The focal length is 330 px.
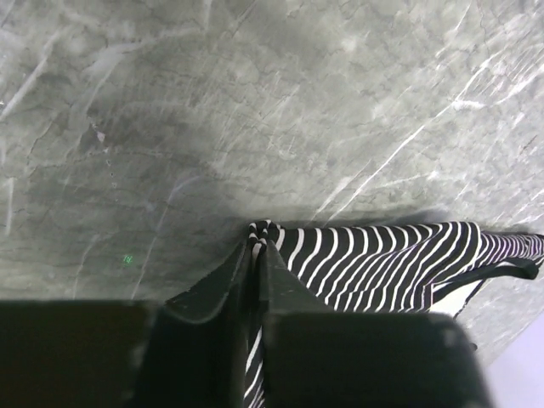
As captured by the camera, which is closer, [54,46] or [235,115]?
[54,46]

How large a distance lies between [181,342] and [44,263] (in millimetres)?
100

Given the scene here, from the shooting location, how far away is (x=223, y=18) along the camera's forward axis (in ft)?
0.33

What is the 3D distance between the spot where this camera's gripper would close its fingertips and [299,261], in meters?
0.03

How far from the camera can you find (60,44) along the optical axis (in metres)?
0.09

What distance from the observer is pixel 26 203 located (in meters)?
0.10

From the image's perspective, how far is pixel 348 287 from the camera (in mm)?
212

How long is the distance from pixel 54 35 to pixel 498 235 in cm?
32.5

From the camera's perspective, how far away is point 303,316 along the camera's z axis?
0.03m

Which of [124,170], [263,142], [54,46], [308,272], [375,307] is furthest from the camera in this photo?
[375,307]

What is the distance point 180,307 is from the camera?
73 millimetres

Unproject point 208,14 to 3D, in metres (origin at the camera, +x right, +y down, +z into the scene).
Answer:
(-0.019, -0.057, 0.099)

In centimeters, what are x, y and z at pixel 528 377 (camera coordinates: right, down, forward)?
(52.3, 34.9, 67.1)

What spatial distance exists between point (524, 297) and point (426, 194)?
1.454 feet

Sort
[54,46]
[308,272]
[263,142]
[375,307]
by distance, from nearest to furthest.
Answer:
[54,46] → [263,142] → [308,272] → [375,307]

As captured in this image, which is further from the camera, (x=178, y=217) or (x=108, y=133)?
(x=178, y=217)

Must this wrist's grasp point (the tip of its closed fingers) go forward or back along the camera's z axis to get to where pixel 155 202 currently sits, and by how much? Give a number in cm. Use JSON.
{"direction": "back", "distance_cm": 2.6}

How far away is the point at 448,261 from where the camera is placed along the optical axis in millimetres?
251

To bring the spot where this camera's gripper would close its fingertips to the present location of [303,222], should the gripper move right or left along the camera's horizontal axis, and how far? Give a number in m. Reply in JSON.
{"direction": "right", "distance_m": 0.023}

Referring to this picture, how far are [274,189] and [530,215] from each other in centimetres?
31.1

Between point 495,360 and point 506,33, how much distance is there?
0.77 m

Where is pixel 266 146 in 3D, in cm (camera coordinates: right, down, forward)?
(-0.2, -2.4, 13.3)

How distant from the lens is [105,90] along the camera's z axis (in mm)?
96

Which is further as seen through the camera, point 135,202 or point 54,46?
point 135,202

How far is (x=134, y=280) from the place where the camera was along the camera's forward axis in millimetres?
138

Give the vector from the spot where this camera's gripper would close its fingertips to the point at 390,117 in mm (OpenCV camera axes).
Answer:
(63, -60, 9)

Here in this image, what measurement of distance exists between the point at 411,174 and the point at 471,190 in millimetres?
79
